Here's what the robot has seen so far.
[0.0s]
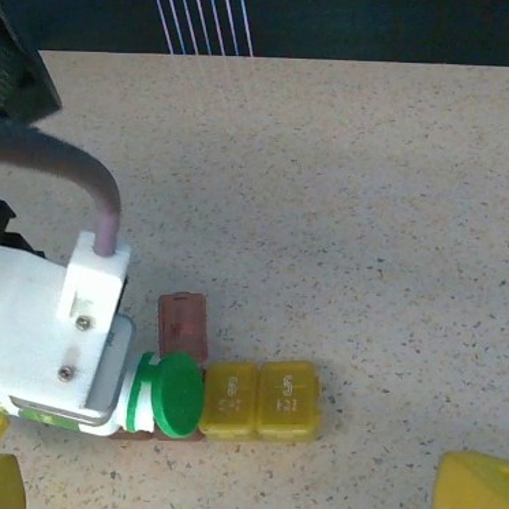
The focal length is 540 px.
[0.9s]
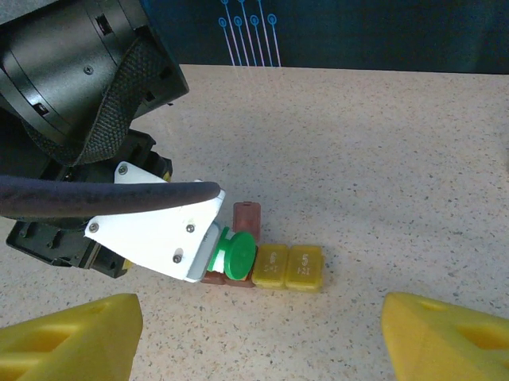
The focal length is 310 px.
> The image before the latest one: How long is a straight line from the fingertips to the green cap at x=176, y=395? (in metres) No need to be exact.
0.15 m
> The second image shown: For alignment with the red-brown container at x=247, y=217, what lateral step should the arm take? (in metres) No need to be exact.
left 0.01 m
